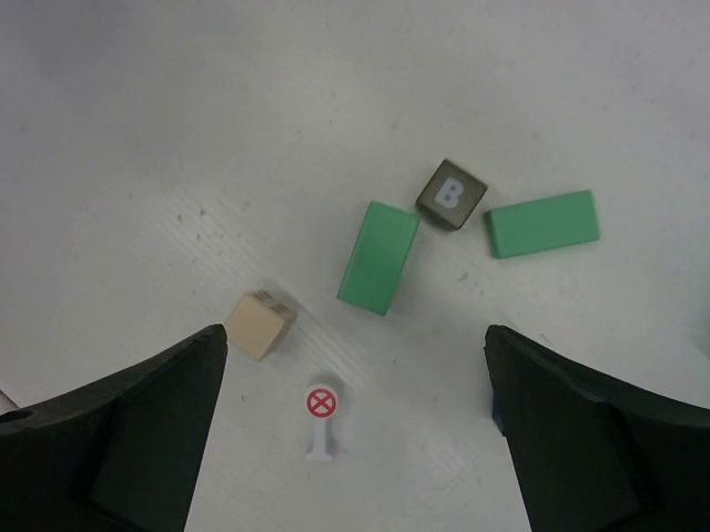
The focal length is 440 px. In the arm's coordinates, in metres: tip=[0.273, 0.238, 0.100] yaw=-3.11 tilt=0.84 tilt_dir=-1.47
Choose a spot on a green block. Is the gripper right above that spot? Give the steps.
Green block: pixel (378, 257)
Spot straight below the gripper: (375, 298)
Offset right in the image ≈ 0.002 m
Offset up in the image ≈ 0.023 m
Image right, in the arm's axes = (cos(yaw), sin(yaw)) = (cos(-3.11), sin(-3.11)) = (-1.000, -0.032)
Image up, in the arm's axes = (-sin(yaw), cos(yaw)) = (0.032, -1.000)
Move = offset right · image right + offset up · image up = 0.002 · (-1.000, -0.032) + 0.023 · (0.032, -1.000) = (-0.001, -0.023) m
Goal = tip + move = (0.273, 0.238) + (-0.001, -0.023) = (0.272, 0.215) m
Length of the move = √((-0.001)² + (-0.023)²) = 0.023 m
Lined up (within 0.02 m)? 0.023 ≥ 0.02, so no
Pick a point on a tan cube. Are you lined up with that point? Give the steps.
Tan cube: pixel (262, 324)
Spot straight below the gripper: (375, 298)
Offset right in the image ≈ -0.065 m
Offset up in the image ≈ -0.015 m
Image right, in the arm's axes = (cos(yaw), sin(yaw)) = (cos(-3.11), sin(-3.11)) = (-1.000, -0.032)
Image up, in the arm's axes = (-sin(yaw), cos(yaw)) = (0.032, -1.000)
Move = offset right · image right + offset up · image up = -0.065 · (-1.000, -0.032) + (-0.015) · (0.032, -1.000) = (0.065, 0.017) m
Goal = tip + move = (0.273, 0.238) + (0.065, 0.017) = (0.338, 0.255) m
Length of the move = √(0.065² + 0.017²) = 0.067 m
Lined up (within 0.02 m)? 0.067 ≥ 0.02, so no
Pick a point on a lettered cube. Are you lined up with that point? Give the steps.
Lettered cube: pixel (452, 193)
Spot straight below the gripper: (375, 298)
Offset right in the image ≈ 0.042 m
Offset up in the image ≈ 0.058 m
Image right, in the arm's axes = (cos(yaw), sin(yaw)) = (cos(-3.11), sin(-3.11)) = (-1.000, -0.032)
Image up, in the arm's axes = (-sin(yaw), cos(yaw)) = (0.032, -1.000)
Move = offset right · image right + offset up · image up = 0.042 · (-1.000, -0.032) + 0.058 · (0.032, -1.000) = (-0.040, -0.059) m
Goal = tip + move = (0.273, 0.238) + (-0.040, -0.059) = (0.233, 0.179) m
Length of the move = √((-0.040)² + (-0.059)²) = 0.071 m
Lined up (within 0.02 m)? 0.071 ≥ 0.02, so no
